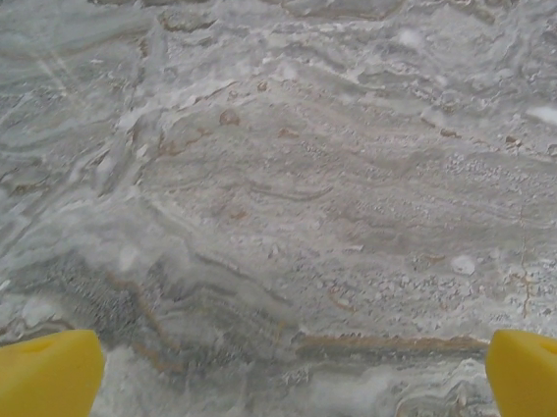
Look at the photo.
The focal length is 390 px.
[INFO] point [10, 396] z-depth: 7 cm
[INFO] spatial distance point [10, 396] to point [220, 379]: 12 cm
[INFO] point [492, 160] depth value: 21 cm
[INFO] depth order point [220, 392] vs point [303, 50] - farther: point [303, 50]
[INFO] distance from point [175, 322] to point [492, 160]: 19 cm
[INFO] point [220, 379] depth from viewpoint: 18 cm
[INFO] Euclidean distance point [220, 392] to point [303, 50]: 23 cm
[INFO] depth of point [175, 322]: 19 cm
